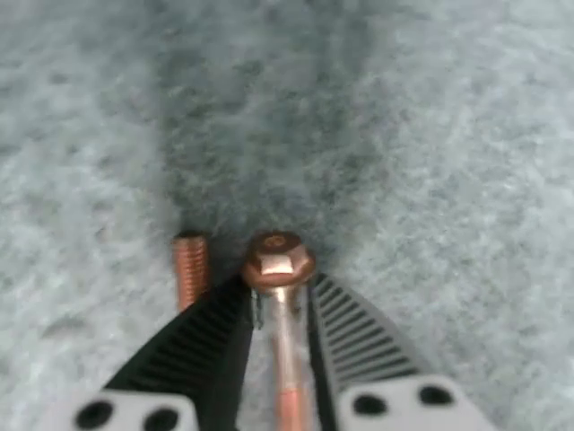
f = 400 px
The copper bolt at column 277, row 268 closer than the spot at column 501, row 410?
yes
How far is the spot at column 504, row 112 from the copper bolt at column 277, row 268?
2.9 in
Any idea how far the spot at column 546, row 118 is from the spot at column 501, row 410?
3.9 in
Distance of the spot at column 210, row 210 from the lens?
4.0 in
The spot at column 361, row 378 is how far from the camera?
3.2 in
